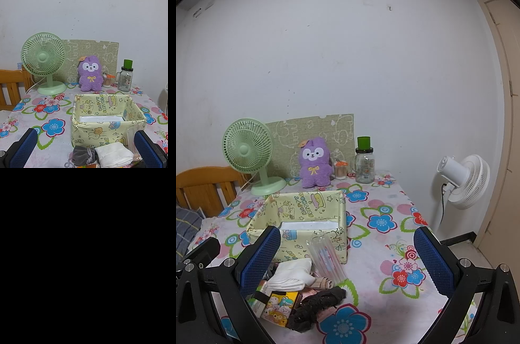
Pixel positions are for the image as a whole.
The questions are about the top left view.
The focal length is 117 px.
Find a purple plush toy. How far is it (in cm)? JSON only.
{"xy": [90, 73], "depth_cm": 63.8}
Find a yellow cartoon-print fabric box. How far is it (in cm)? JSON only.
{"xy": [108, 130], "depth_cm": 27.0}
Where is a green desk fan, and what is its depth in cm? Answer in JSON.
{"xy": [44, 62], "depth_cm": 48.5}
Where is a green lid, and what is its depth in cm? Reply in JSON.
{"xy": [127, 64], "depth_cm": 60.7}
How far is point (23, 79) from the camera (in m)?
0.704
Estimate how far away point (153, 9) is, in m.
0.553
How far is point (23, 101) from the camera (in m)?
0.530
